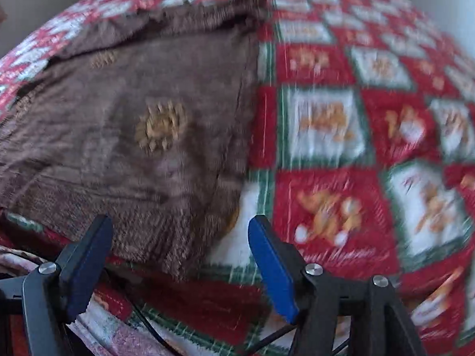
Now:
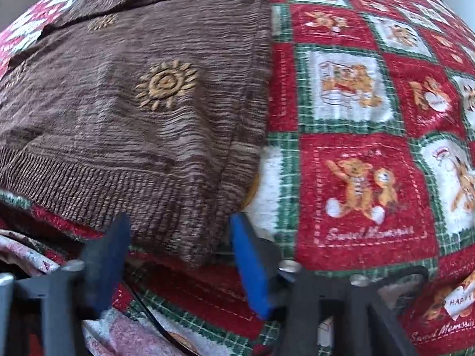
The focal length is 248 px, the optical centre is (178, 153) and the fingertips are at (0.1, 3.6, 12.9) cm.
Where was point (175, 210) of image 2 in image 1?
[168, 237]
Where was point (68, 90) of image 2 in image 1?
[75, 127]
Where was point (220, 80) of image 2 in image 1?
[209, 124]
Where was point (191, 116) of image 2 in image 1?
[183, 157]
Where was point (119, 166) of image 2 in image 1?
[121, 198]
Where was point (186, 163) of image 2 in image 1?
[178, 197]
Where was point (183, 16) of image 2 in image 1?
[178, 57]
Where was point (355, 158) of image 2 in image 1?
[325, 190]
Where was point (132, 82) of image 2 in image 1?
[132, 123]
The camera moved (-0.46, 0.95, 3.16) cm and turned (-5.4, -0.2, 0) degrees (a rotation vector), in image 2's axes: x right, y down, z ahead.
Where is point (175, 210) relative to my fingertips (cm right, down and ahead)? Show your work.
In image 1: (168, 237)
Lens distortion: small
Corrected for the turn = (168, 237) rotated by (5.4, 0.2, 0) degrees = (169, 212)
Parallax in x = 169 - 175 = -6 px, too small to triangulate
Estimated depth ≈ 13.0 cm
Right of the camera = (x - centre x) * depth / focal length = (175 - 178) * 13.0 / 248 = -0.2 cm
Down from the camera = (y - centre y) * depth / focal length = (210 - 153) * 13.0 / 248 = 3.0 cm
Offset = (right, down, depth) - fingertips = (-0.2, 3.0, 13.0) - (0.1, 3.6, 12.9) = (-0.3, -0.6, 0.1) cm
Between the fingers? yes
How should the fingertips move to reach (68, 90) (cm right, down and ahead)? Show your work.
In image 1: (75, 127)
Lens distortion: too large to triangulate
Estimated depth ≈ 24.3 cm
Right of the camera ≈ -11.9 cm
Down from the camera ≈ -6.7 cm
Offset = (right, down, depth) - fingertips = (-11.9, -6.7, 24.3) - (0.1, 3.6, 12.9) = (-12.0, -10.3, 11.4) cm
Between the fingers? no
